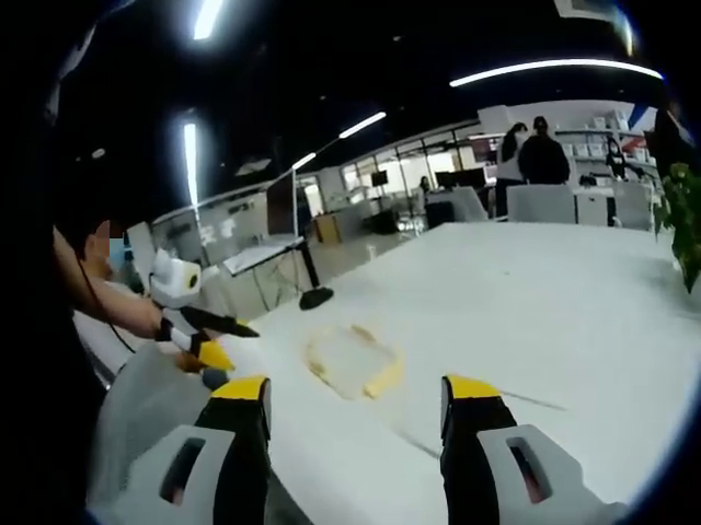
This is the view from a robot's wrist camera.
* **pixel 458,132 depth beyond pixel 195,177 (meters):** 0.70
* **depth at the container at 353,360 (meters):** 0.36
* **farthest of pixel 417,140 and pixel 197,136:** pixel 417,140
* **sensor-to-pixel 408,182 distance (meters):** 5.18
* **pixel 513,378 camera range (meters):** 0.22
* **distance pixel 454,231 to the container at 353,360 (meters):** 0.86
* **pixel 454,231 camera depth (meters):** 1.00
